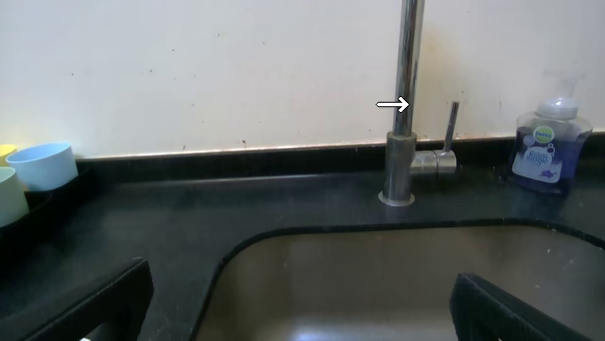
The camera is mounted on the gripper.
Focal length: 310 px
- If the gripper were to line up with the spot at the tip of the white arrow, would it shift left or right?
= right
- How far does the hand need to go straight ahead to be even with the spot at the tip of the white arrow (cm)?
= 29.4
